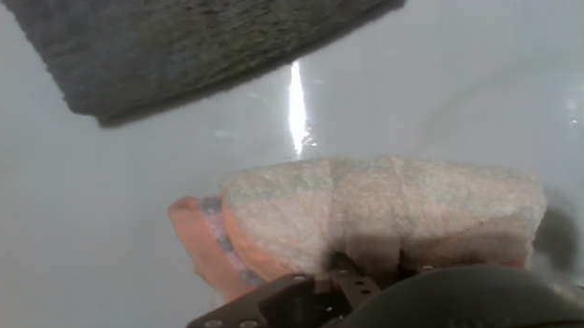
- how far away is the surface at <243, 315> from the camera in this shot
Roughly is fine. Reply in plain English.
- The camera is 0.10 metres from the surface at <243, 315>.
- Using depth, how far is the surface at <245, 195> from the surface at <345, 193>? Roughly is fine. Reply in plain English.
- I'd say 0.04 metres.
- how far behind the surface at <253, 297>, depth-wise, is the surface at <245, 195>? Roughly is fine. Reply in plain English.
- That's about 0.05 metres.
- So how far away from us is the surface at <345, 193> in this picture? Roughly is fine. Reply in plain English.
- Estimated at 0.16 metres.
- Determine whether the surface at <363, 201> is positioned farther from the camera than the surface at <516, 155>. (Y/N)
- N.
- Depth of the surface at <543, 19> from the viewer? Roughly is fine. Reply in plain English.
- Around 0.24 metres.
